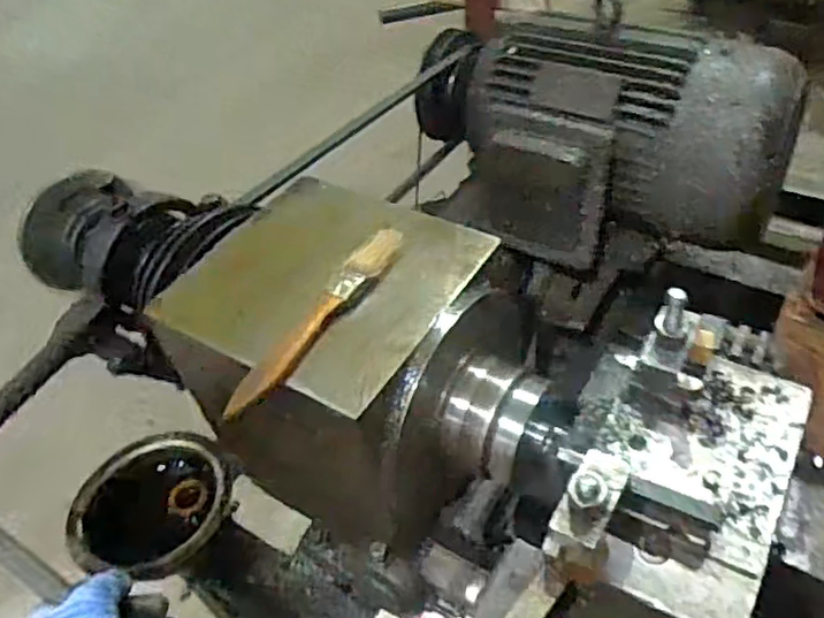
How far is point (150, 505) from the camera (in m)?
0.599
